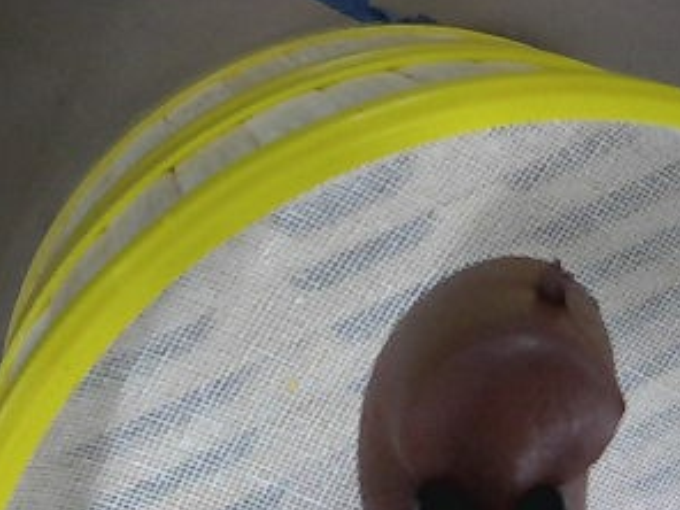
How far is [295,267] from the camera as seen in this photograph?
219 millimetres

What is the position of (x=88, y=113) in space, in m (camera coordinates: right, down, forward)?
(-0.068, -0.038, 0.290)

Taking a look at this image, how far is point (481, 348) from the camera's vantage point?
0.154 m

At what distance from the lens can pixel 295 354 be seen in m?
0.225

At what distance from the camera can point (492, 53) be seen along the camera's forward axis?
9.64 inches

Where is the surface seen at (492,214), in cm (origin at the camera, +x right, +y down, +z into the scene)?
(3.3, -0.9, 22.6)

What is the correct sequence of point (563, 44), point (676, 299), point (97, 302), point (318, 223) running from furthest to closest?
1. point (563, 44)
2. point (676, 299)
3. point (318, 223)
4. point (97, 302)

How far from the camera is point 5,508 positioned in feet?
0.688

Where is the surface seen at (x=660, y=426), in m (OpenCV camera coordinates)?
(0.075, 0.040, 0.250)

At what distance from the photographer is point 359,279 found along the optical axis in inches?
8.78

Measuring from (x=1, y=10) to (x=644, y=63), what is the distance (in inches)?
7.28

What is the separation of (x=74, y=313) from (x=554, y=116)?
0.307ft

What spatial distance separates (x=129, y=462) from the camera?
0.221m

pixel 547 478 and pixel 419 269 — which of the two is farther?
pixel 419 269

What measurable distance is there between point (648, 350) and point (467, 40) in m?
0.101

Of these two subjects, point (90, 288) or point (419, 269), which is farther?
point (419, 269)

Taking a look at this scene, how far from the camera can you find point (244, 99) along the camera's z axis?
229 millimetres

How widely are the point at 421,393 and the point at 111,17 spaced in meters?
0.168

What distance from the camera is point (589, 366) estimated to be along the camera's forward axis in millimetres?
155

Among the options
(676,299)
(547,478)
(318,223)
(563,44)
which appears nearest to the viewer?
(547,478)

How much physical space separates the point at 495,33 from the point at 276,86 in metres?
0.100

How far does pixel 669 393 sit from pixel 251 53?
5.59 inches

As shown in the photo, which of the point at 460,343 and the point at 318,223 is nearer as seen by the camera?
the point at 460,343
